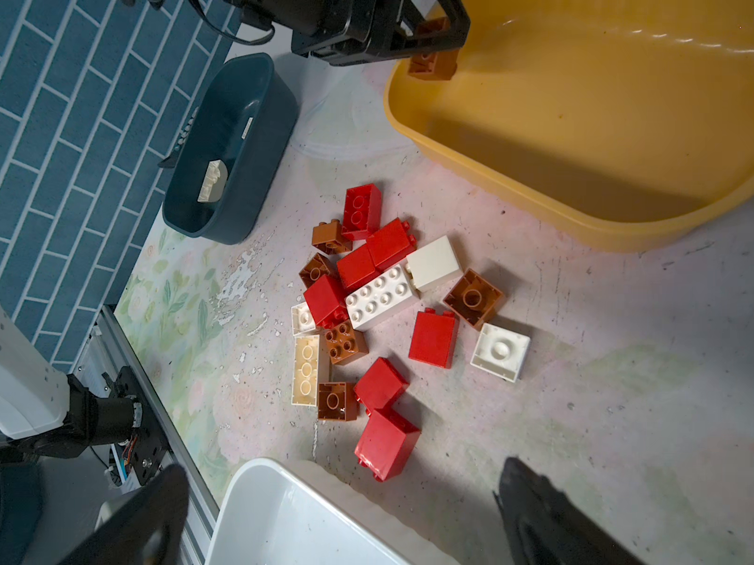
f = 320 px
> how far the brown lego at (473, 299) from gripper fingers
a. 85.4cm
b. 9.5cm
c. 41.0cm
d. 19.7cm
d.
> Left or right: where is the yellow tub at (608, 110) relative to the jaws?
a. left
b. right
b.
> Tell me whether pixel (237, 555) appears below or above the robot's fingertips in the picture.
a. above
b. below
b.
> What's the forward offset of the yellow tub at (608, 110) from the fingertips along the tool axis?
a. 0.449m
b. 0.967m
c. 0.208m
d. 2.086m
c.
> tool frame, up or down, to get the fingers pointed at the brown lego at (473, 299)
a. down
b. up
a.
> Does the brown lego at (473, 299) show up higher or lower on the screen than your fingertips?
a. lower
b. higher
b.
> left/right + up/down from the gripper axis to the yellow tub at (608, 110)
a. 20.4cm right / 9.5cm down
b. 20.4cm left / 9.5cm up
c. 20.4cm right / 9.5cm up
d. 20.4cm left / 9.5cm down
c.
